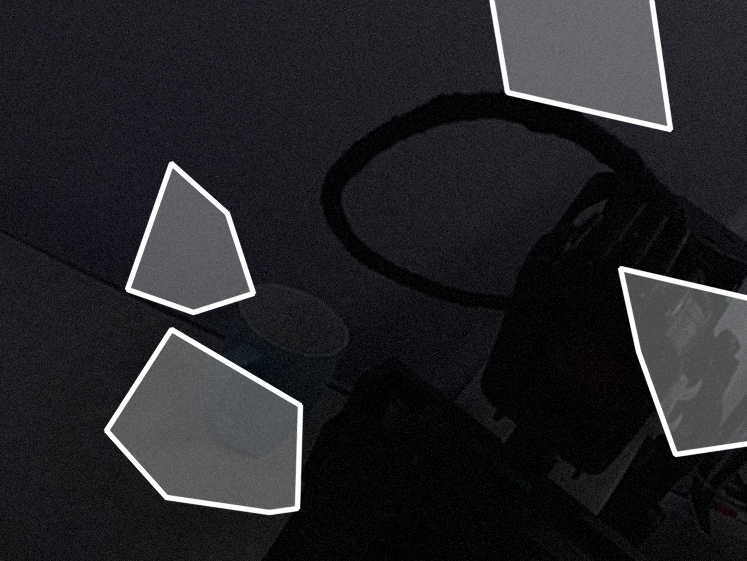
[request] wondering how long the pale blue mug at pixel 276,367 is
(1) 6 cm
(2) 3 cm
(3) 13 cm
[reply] 3
